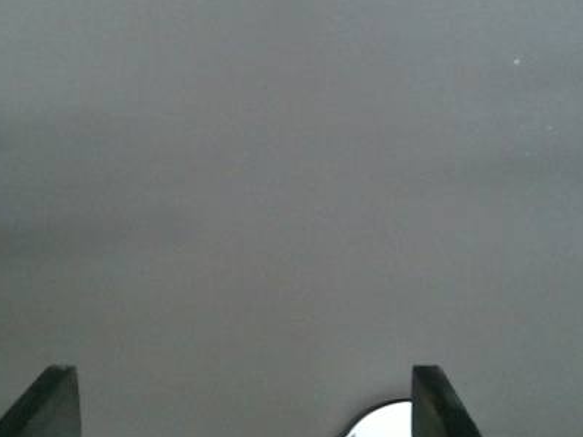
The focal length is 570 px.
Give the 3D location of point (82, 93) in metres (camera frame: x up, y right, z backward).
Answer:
(0.113, -0.187, -0.497)

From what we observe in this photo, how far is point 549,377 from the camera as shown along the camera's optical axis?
765 millimetres

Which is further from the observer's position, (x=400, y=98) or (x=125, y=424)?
(x=125, y=424)

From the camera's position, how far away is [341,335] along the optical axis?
67.5cm

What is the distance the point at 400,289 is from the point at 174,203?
27.6 centimetres

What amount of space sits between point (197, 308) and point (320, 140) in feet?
0.754

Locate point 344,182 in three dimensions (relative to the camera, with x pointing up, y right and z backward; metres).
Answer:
(0.037, 0.053, -0.583)

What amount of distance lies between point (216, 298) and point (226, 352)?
3.02 inches

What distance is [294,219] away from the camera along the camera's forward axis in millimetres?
593

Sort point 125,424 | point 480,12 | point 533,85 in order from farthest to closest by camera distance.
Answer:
1. point 125,424
2. point 533,85
3. point 480,12

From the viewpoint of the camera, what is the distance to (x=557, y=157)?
2.003 ft

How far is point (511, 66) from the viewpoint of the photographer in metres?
0.553

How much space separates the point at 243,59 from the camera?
506mm

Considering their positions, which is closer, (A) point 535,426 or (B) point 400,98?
(B) point 400,98

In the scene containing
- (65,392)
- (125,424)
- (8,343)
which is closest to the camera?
(65,392)

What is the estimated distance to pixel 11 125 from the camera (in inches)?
19.66

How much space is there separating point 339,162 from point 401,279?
16.7 centimetres

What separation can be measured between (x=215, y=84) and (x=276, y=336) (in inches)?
11.88

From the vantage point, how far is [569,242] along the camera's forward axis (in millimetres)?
666

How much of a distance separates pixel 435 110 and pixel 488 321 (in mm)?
287

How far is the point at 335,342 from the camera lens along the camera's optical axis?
67.9 cm

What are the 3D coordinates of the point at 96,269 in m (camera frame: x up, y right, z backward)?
(-0.052, -0.202, -0.582)

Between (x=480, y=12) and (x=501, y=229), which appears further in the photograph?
(x=501, y=229)
